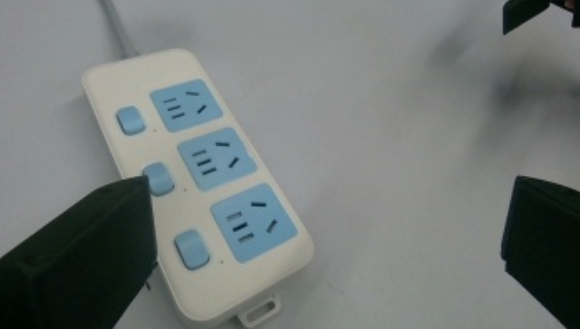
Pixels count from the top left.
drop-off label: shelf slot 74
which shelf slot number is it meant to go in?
slot 74

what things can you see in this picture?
a white and blue power strip with a grey cord on a pale surface, plus the dark gripper fingers.

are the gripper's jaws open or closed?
wide open

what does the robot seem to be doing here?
it looks like the gripper is reaching toward a power strip, maybe to pick it up or use it.

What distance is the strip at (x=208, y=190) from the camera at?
7.4 inches

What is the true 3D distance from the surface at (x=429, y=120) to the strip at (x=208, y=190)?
7.6 inches

